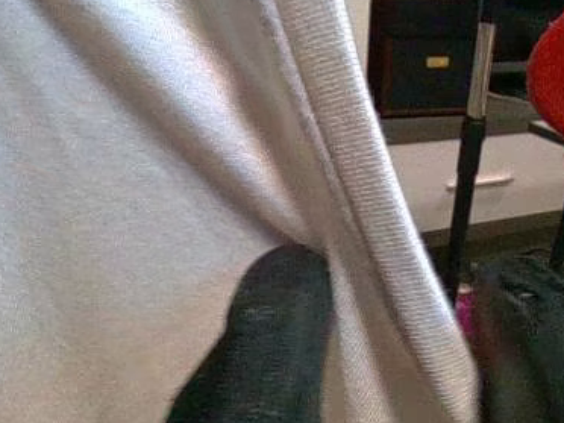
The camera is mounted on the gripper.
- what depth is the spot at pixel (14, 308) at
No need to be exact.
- 0.13 m.
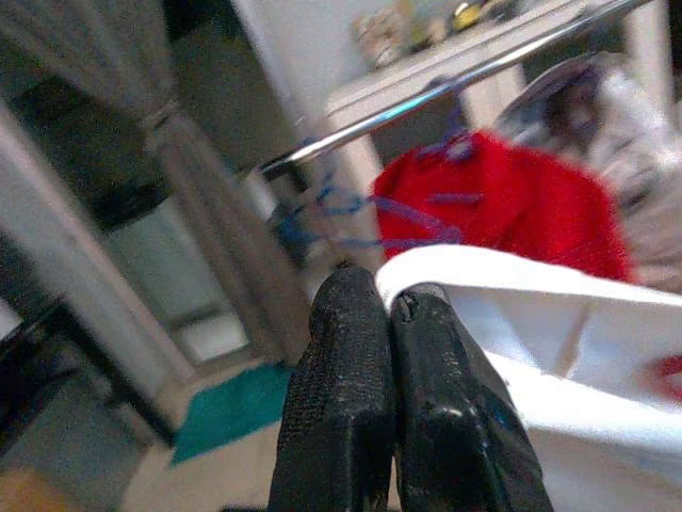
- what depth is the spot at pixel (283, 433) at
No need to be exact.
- 0.06 m.
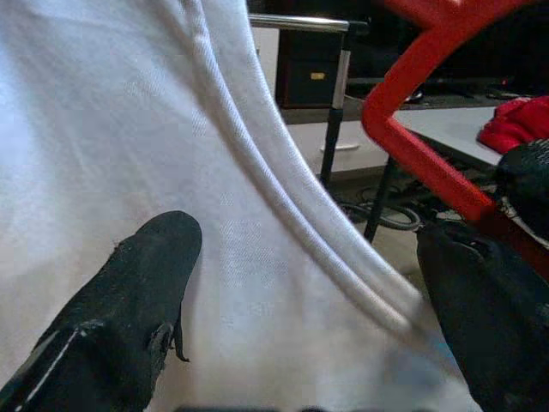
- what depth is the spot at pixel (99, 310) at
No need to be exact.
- 0.06 m.
